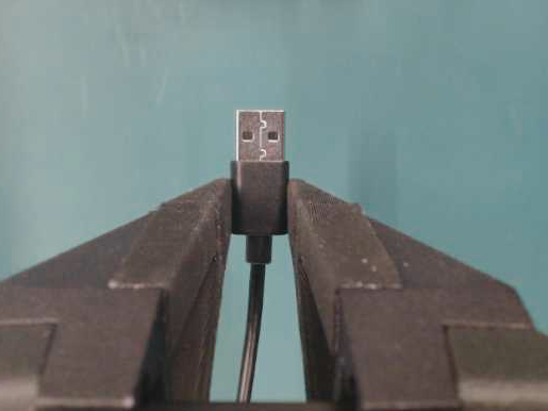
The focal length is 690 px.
Q1. What distance is point (277,311) from the camera at? Reply in plain English.
A1. The depth of point (277,311) is 8.3 inches.

Q2. Camera-to-connector range? Reply in plain English. (Use "skip" if it's out of view.)
A2. The camera sees the connector at a depth of 6.5 inches.

Q3. How far is point (321,36) to point (335,9)? Reply in plain English.
A3. The estimated distance from point (335,9) to point (321,36) is 0.4 inches.

